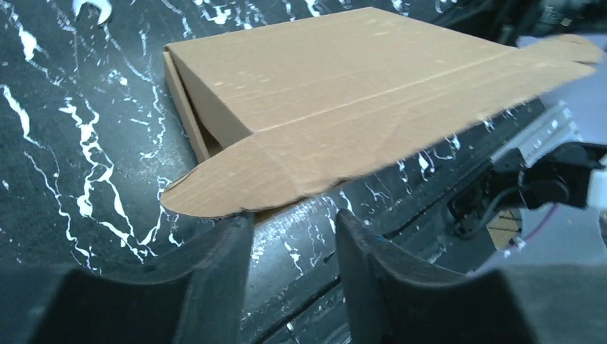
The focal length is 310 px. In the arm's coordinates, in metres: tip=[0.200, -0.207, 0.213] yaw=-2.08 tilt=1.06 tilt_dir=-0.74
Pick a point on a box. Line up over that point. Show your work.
Box: at (315, 97)
Spot straight below the gripper: (221, 215)
Gap right in the picture ≈ 0.027 m
Gap up in the picture ≈ 0.072 m
Picture right, in the arm's axes = (cos(yaw), sin(yaw)) = (cos(-2.08), sin(-2.08)) = (-0.487, -0.873)
Picture up, in the arm's axes = (-sin(yaw), cos(yaw)) = (0.873, -0.487)
Move = gap right × picture right + gap up × picture up = 0.027 × (-0.487, -0.873) + 0.072 × (0.873, -0.487) = (0.050, -0.059) m
Target = tip + move = (0.200, -0.207) + (0.050, -0.059) = (0.250, -0.266) m
Distance to move = √(0.050² + (-0.059)²) = 0.077 m
Already lined up (within 0.02 m)? 0.077 ≥ 0.02, so no
